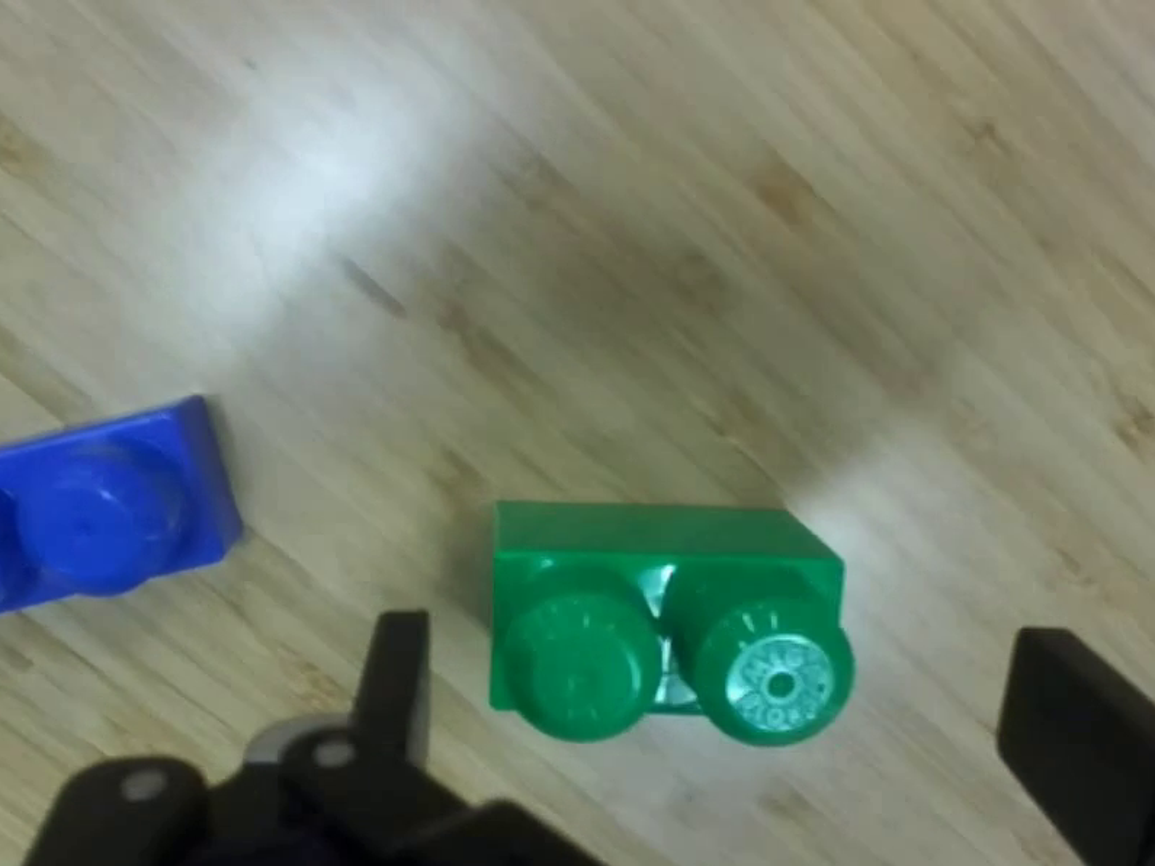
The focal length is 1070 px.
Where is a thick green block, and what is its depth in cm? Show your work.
Pixel: (666, 600)
Edge pixels: (493, 619), (840, 629)
Size in the image = √((840 - 493)² + (629 - 619)²) = 347 px
Actual size ≈ 5.6 cm
Depth = focal length · actual size / size in the image = 1070 · 5.6 / 347 = 17.3 cm
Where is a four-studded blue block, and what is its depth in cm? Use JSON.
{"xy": [71, 513], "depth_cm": 19.3}
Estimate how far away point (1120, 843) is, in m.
0.131
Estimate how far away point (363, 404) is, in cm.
22.3
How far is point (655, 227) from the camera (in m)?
0.215
